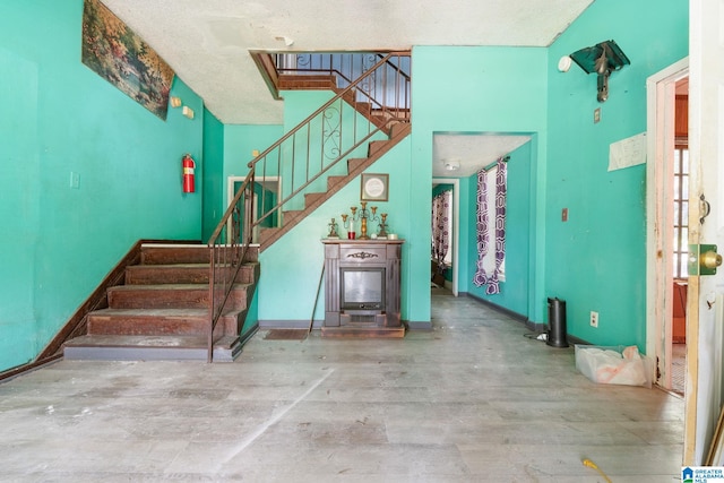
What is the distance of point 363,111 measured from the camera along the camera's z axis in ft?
15.4

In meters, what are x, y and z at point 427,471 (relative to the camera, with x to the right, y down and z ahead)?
(0.29, 1.04, 1.37)

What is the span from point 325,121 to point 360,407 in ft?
14.0

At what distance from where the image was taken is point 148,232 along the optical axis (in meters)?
3.85

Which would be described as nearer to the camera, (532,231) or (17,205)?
(17,205)

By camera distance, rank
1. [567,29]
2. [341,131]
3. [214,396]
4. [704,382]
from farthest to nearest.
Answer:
[341,131]
[567,29]
[214,396]
[704,382]

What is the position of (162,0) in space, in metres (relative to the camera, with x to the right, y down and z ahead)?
(-1.93, -2.33, 2.93)

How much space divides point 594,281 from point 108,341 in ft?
14.7

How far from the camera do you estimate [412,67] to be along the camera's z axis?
12.1 feet

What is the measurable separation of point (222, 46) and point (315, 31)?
3.80 ft

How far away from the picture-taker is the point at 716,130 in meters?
1.02

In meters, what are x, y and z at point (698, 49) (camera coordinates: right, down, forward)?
(1.11, -0.64, 1.00)

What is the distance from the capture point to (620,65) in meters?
2.53

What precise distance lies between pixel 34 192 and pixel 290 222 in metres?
2.17

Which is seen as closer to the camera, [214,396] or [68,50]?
[214,396]

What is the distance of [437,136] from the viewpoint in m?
3.82

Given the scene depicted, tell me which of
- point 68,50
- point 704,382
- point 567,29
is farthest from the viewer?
point 567,29

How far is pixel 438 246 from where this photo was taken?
7.42 meters

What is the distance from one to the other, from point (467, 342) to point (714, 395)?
7.29ft

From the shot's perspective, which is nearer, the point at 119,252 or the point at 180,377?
the point at 180,377

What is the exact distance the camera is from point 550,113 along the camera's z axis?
3.54 metres

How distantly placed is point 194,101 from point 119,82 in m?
1.55

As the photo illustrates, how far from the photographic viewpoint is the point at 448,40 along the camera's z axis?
3.54 meters
